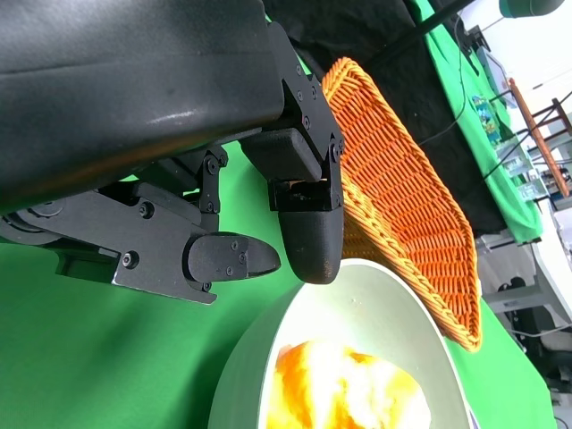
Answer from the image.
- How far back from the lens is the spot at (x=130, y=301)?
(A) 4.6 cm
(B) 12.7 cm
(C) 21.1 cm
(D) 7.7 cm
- (C)
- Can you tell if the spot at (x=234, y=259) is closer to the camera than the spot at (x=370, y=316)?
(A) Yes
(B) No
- (A)
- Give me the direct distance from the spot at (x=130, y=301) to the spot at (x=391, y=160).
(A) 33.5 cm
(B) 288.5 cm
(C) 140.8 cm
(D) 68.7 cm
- (A)
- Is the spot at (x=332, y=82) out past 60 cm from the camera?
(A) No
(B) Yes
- (A)
